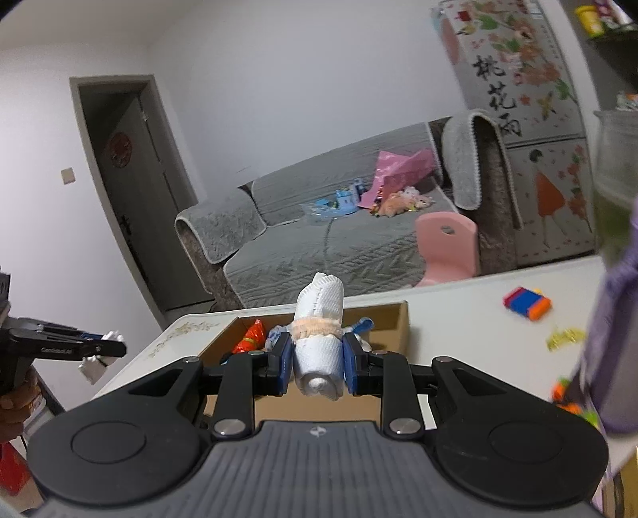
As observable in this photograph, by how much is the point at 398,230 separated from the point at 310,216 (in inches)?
21.91

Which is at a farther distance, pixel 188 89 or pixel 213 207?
pixel 188 89

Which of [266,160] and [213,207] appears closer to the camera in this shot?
[213,207]

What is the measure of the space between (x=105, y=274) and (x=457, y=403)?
5.876ft

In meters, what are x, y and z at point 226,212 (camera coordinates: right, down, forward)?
(-0.520, -0.340, 1.603)

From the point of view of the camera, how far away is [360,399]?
1.054 feet

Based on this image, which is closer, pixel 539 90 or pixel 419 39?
pixel 539 90

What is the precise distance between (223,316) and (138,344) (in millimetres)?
1185

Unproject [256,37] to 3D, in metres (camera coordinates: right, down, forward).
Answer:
(-0.404, -1.544, 1.463)

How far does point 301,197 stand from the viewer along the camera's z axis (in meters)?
1.743

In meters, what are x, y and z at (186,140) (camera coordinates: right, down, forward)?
(-0.998, -0.997, 1.931)

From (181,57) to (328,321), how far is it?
2463mm

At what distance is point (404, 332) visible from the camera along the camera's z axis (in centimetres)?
35.5

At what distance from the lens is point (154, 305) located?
1.648 metres

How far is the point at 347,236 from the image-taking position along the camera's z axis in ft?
4.046

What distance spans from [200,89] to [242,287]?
1495 millimetres

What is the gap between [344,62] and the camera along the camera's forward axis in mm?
1421

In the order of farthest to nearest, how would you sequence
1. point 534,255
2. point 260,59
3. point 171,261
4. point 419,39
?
point 171,261 > point 260,59 > point 419,39 > point 534,255

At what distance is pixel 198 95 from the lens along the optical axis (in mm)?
1744

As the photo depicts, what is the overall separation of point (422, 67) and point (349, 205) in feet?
3.081

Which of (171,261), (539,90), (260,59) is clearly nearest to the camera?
(539,90)

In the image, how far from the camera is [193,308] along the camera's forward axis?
7.919 ft

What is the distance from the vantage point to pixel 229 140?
185.4cm
